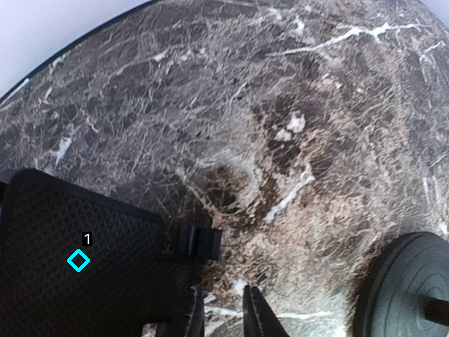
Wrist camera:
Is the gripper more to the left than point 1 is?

No.

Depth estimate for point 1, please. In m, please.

0.070 meters.

